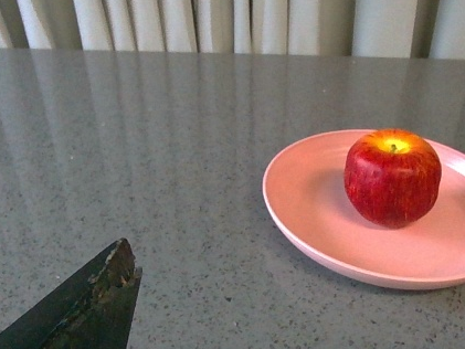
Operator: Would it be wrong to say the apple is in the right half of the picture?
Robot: no
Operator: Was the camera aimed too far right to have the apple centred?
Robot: no
